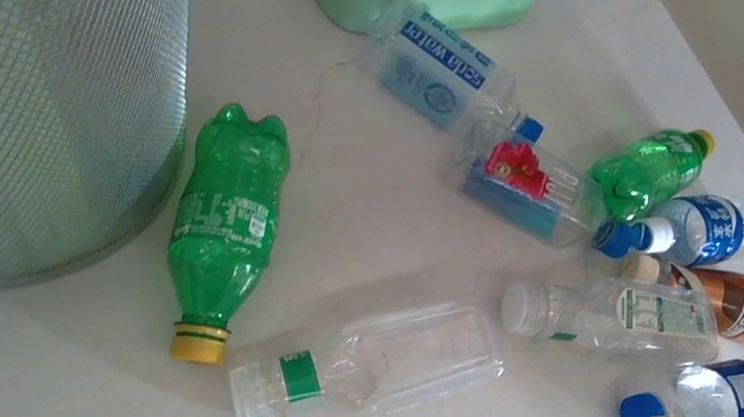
### Treating the image as a 2D array with row 0 at the bottom, is the white cap at pixel 640,268 in a higher-numbered row than the green bottle at pixel 229,204? Answer in JSON.
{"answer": "no"}

### To separate the green bottle at pixel 229,204 from the blue cap at pixel 643,405 by inserting the gripper between them, on which side of the blue cap at pixel 643,405 does it enter in the image, right or left? Answer in JSON.
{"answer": "left"}

### If a tool must reach the blue cap at pixel 643,405 from the side not facing the green bottle at pixel 229,204, is that right or left, from the camera's view? Answer in JSON.
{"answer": "right"}

